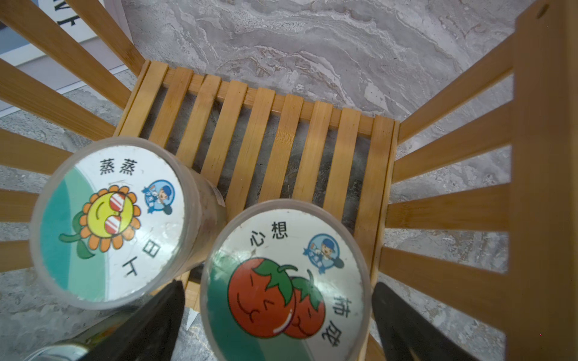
whats closer to the camera the spot at (236, 114) or the spot at (176, 318)
Of the spot at (236, 114) and the spot at (176, 318), the camera is closer to the spot at (176, 318).
At what distance from the camera does the spot at (277, 327) appear?
Measured from the camera, the spot at (277, 327) is 9.5 centimeters away.
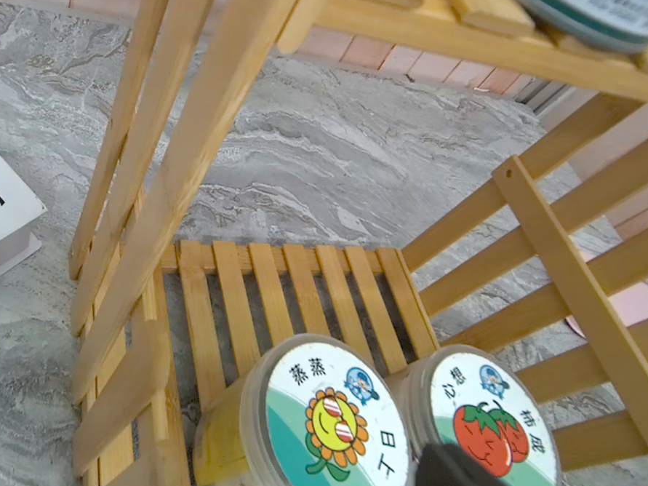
whats closer to the camera the spot at (75, 330) or the spot at (278, 206)
Of the spot at (75, 330) and the spot at (278, 206), the camera is closer to the spot at (75, 330).
At what distance from the camera does the spot at (610, 190) appear?
Measured from the camera, the spot at (610, 190) is 33.6 centimeters away.
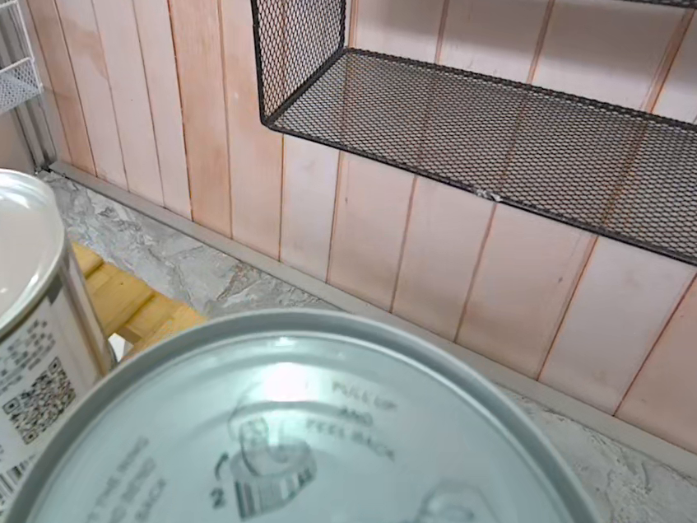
whats closer to the camera the spot at (534, 347) or the spot at (689, 124)
Of the spot at (534, 347) and the spot at (689, 124), the camera is closer to the spot at (689, 124).
At what distance from the camera does the spot at (573, 403) appear?
Measured from the camera, the spot at (573, 403) is 53.5 centimeters away.
